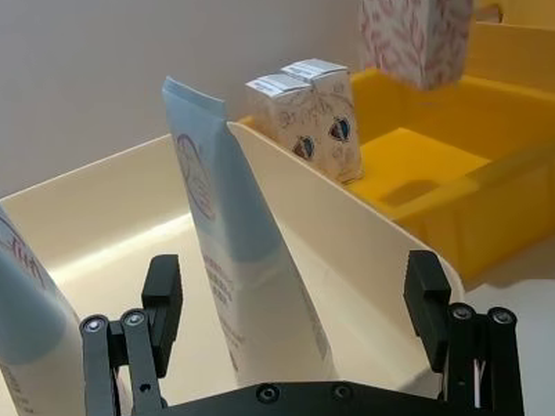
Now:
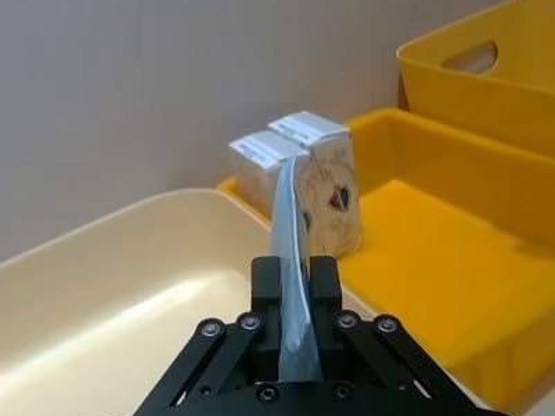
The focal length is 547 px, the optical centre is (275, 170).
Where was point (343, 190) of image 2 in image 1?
[343, 121]
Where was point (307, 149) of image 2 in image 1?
[309, 82]
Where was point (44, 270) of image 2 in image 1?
[91, 184]
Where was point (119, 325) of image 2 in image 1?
[151, 237]
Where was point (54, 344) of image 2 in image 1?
[97, 249]
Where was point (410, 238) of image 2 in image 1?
[406, 170]
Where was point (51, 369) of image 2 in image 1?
[94, 267]
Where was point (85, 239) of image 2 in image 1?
[124, 161]
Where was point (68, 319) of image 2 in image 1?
[109, 229]
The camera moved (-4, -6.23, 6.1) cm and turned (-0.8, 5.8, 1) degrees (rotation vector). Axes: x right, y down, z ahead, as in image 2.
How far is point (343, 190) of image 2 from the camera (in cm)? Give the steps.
Match in image 1: (343, 121)
Lens distortion: small
Corrected for the turn = (343, 121) rotated by (0.8, -5.8, -1) degrees = (286, 113)
Disparity in y = 113 − 190 = -77 px
Pixels from centre = 113 − 170 = -57 px
Depth = (focal length × move down − pixels from centre × move ahead) ÷ disparity = (547 × (-6.23) − (-57) × 6.1) ÷ (-77) = (-3407.81 − (-347.7)) ÷ (-77) = -3060.11 ÷ (-77) = 39.7 cm
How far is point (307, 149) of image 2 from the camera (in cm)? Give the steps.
Match in image 1: (309, 82)
Lens distortion: small
Corrected for the turn = (309, 82) rotated by (0.8, -5.8, -1) degrees = (252, 74)
Disparity in y = 74 − 149 = -75 px
Pixels from centre = 74 − 170 = -96 px
Depth = (focal length × move down − pixels from centre × move ahead) ÷ disparity = (547 × (-6.23) − (-96) × 6.1) ÷ (-75) = (-3407.81 − (-585.6)) ÷ (-75) = -2822.21 ÷ (-75) = 37.6 cm
